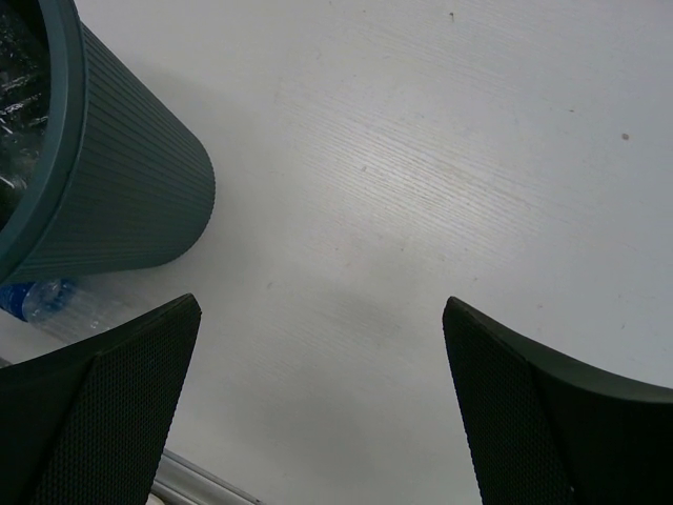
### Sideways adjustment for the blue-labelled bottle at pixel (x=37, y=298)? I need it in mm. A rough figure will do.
Left: 285 mm.

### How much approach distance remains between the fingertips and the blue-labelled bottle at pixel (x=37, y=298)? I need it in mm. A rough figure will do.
136 mm.

